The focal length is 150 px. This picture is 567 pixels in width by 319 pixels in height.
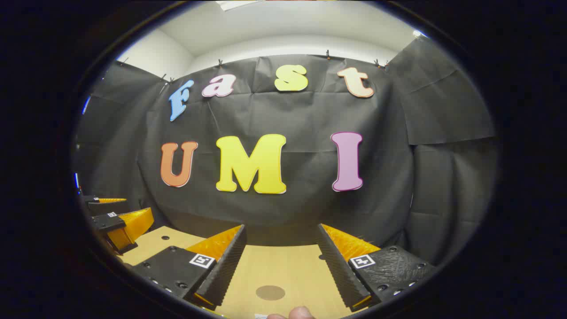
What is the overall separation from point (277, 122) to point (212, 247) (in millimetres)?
656

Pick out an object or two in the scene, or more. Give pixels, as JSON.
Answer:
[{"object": "coaster", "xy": [270, 292]}]

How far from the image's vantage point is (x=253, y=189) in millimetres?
643

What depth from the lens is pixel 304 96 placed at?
27.11 inches

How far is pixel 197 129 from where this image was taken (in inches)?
26.06

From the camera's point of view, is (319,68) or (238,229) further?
(319,68)

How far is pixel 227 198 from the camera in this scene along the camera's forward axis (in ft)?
2.085

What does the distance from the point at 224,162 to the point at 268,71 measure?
26.52 inches

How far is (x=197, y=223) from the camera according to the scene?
630 mm

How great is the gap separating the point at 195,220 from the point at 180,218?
0.424 ft

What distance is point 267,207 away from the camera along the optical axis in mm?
638

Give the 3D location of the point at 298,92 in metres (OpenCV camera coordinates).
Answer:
(0.079, -0.440, 0.690)

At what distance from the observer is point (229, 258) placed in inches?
3.15

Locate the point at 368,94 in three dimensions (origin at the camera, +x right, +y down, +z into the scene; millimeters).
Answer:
(506, -474, 649)

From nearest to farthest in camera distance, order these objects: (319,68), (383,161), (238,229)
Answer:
1. (238,229)
2. (383,161)
3. (319,68)

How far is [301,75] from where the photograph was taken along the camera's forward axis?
2.317ft

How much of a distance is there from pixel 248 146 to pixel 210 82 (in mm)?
607

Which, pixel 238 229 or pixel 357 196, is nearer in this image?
pixel 238 229
